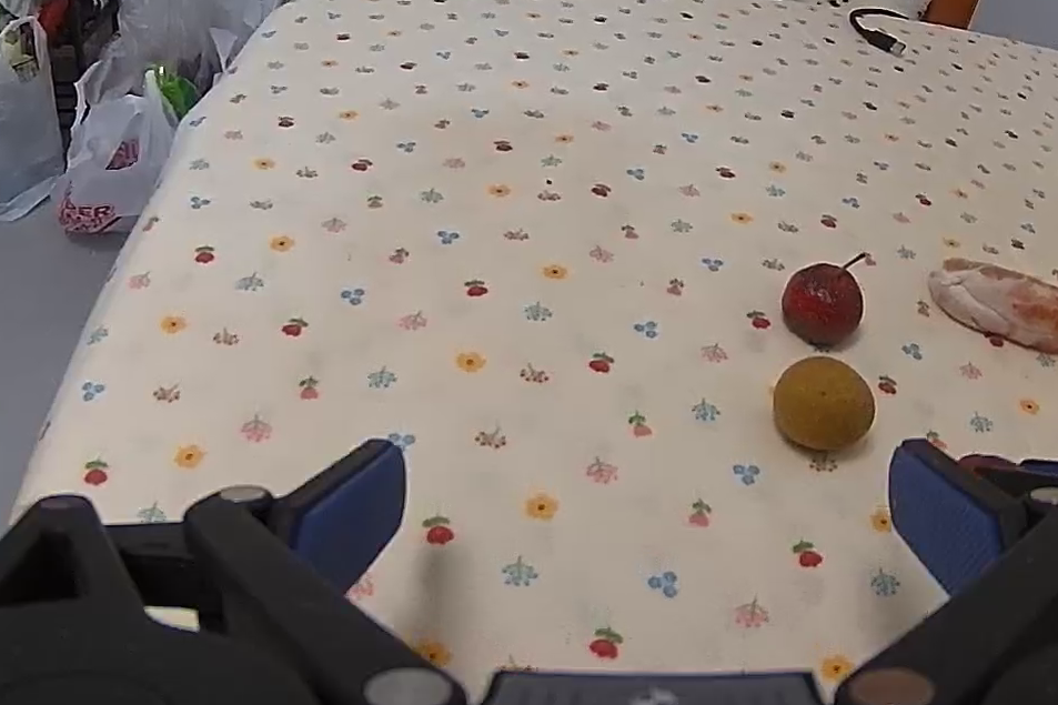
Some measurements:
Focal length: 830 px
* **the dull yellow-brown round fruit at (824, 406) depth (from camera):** 8.2 inches.
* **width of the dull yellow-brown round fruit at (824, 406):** 1.1 inches.
